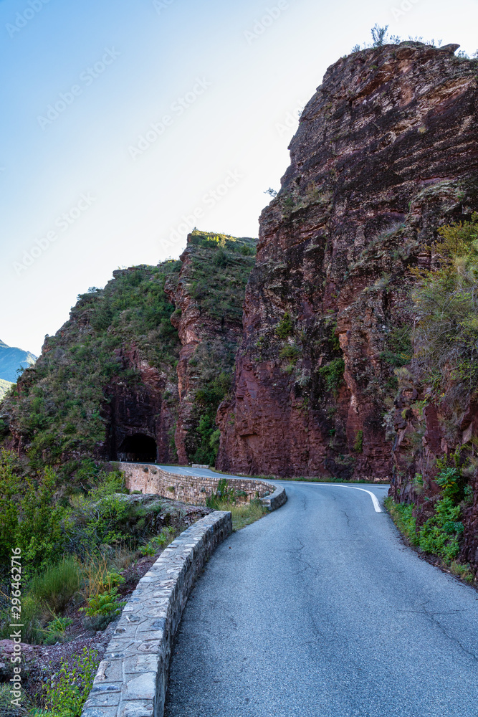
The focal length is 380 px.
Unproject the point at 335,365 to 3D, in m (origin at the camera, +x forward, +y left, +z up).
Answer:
(22.56, -5.71, -0.40)

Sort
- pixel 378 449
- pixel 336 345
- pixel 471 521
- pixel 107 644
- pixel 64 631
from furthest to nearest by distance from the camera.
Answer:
pixel 336 345, pixel 378 449, pixel 471 521, pixel 64 631, pixel 107 644

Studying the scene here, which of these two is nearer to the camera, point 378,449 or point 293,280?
point 378,449

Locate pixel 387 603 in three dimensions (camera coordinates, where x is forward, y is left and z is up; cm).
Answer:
(428, -167, -276)

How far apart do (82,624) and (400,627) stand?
344cm

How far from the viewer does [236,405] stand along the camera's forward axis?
90.6ft

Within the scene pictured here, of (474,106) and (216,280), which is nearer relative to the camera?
(474,106)

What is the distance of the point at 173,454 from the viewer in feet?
121

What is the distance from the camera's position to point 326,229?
25.9 meters

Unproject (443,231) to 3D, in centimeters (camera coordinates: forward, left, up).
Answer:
(1066, -576, 355)

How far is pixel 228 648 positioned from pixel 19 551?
16.7 ft

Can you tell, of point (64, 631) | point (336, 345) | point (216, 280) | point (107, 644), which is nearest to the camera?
point (107, 644)

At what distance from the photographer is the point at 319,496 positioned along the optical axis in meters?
13.2

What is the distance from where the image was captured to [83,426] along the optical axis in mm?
34594

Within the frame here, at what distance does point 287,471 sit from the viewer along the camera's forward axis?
2347cm

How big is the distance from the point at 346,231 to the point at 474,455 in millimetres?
20053

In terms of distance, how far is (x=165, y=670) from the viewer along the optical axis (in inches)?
117

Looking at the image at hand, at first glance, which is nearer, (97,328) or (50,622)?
(50,622)

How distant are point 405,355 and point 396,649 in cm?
827

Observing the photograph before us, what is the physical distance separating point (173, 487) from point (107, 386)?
22.5 m

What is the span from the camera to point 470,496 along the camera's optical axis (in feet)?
18.3

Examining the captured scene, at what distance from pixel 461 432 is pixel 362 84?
2877 centimetres

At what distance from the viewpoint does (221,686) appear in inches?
114
